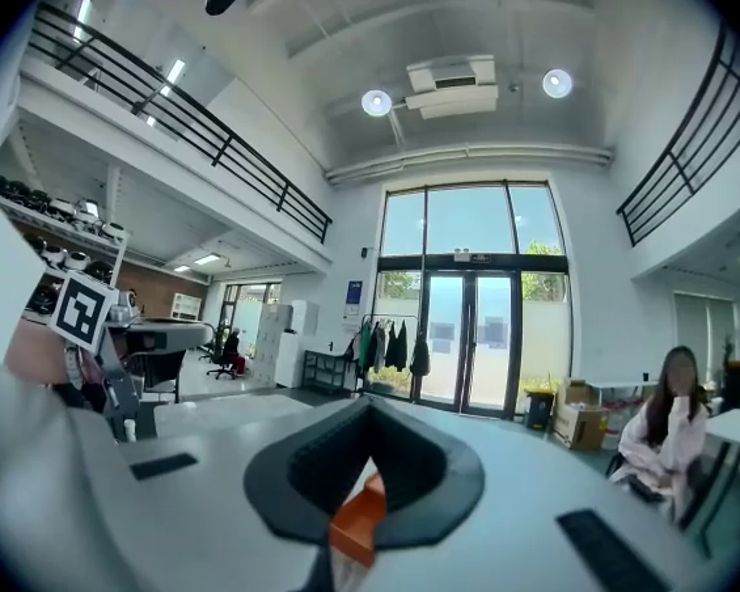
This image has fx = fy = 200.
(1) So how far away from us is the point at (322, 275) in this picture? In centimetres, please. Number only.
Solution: 389.5
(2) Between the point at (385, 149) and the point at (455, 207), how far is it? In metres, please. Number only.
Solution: 2.079
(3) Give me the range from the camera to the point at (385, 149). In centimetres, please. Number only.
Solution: 387.8
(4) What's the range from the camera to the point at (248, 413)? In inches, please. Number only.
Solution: 24.7
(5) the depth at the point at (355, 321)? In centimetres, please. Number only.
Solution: 337.9
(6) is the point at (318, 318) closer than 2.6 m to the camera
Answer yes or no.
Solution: No
